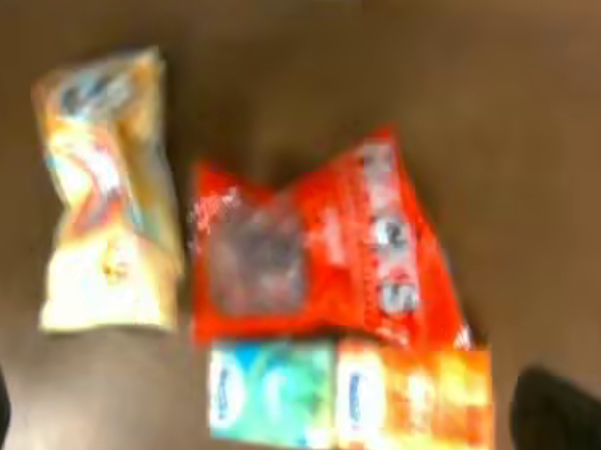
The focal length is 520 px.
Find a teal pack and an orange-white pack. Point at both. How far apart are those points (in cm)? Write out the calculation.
Teal pack: at (270, 377), depth ≈ 28.3 cm
Orange-white pack: at (319, 258), depth ≈ 27.9 cm
Offset across the image ≈ 7.0 cm
Depth offset = 28.3 − 27.9 = 0.4 cm
Total distance = √(offset across the image² + depth offset²) = √(7.0² + 0.4²) = 7.0 cm
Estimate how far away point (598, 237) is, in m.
0.259
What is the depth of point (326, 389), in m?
0.270
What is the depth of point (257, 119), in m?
0.362
